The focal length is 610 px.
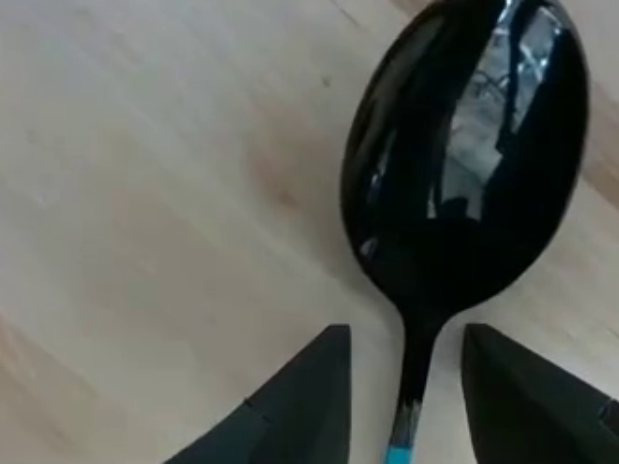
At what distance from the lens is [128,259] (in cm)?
9.4

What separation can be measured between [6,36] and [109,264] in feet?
0.112

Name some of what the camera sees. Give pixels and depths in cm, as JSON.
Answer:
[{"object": "glossy black-bowled spoon", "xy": [464, 126], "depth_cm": 7.9}]

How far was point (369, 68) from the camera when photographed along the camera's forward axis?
8.3 cm

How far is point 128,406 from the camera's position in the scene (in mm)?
101

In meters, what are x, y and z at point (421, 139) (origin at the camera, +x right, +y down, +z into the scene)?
(0.015, -0.012, 0.081)

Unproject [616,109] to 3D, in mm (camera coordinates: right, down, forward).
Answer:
(42, -17, 80)

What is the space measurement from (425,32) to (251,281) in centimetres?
4.3

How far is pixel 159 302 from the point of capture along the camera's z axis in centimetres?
9.5

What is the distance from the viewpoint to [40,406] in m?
0.103

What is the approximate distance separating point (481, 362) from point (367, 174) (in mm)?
34

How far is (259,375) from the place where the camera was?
9.7 cm

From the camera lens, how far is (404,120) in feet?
0.265

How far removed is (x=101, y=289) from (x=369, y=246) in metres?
0.042

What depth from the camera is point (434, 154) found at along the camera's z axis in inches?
3.18
